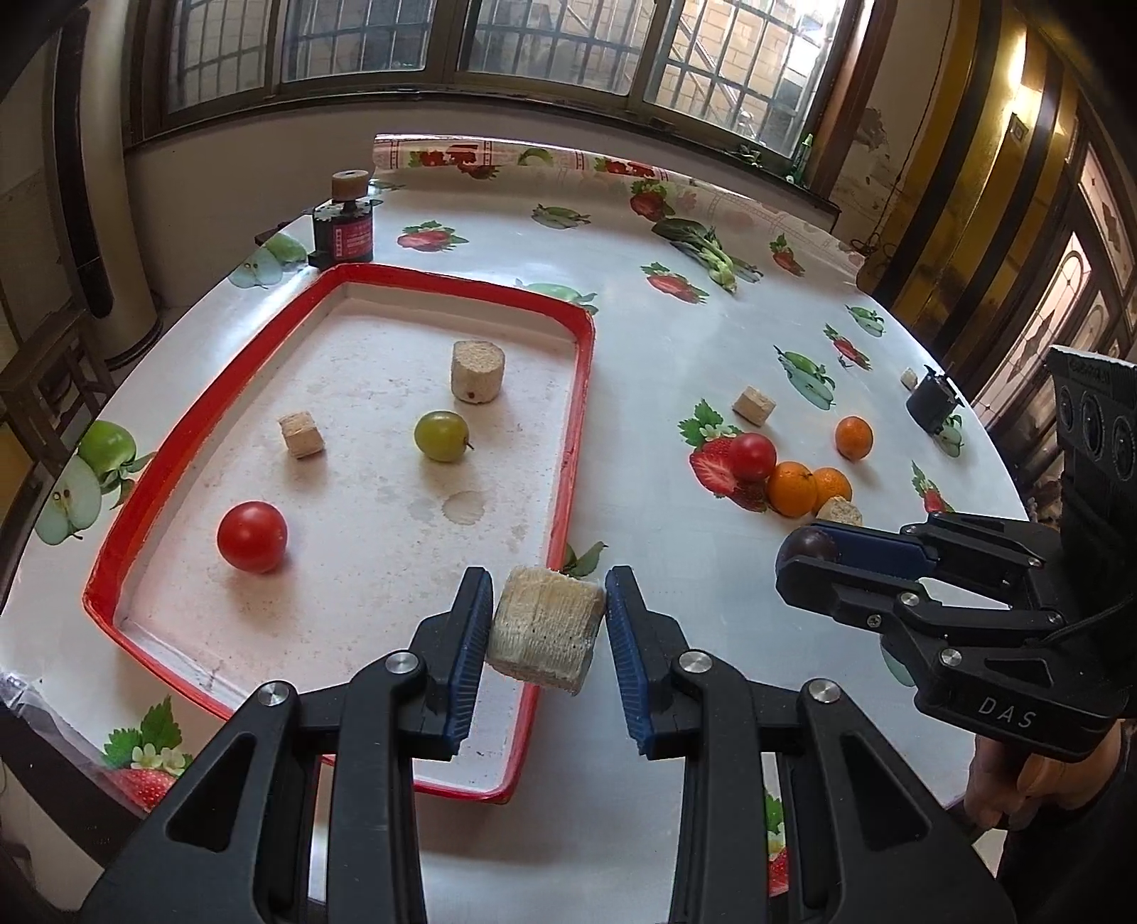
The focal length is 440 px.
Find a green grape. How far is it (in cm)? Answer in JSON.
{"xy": [440, 434], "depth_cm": 21.1}
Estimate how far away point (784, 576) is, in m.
0.132
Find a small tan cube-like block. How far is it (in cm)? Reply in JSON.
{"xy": [298, 428], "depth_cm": 19.4}
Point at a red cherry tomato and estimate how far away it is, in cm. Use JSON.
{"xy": [254, 531], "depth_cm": 15.2}
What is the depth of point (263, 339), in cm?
22.7
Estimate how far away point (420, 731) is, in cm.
6.6
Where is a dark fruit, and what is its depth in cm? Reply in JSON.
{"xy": [807, 540], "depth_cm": 13.7}
